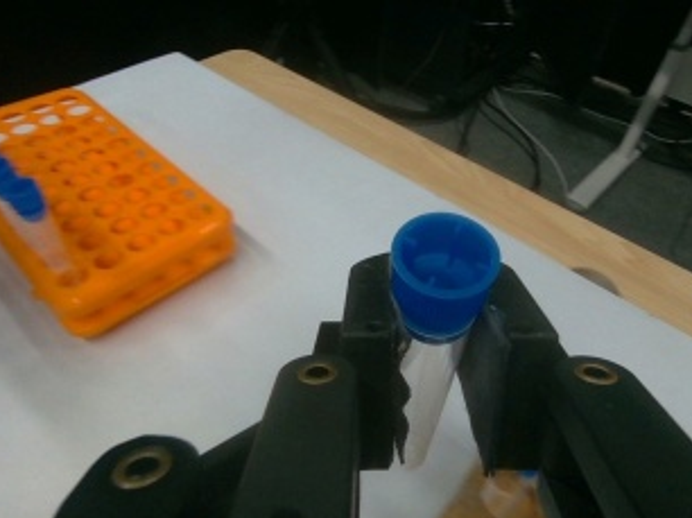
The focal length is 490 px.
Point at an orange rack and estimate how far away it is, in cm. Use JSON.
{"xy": [145, 229], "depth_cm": 33.0}
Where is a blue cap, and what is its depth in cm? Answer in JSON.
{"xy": [444, 254], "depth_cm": 8.8}
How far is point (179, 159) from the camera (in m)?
0.459
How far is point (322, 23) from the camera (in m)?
1.547
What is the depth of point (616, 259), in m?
0.443
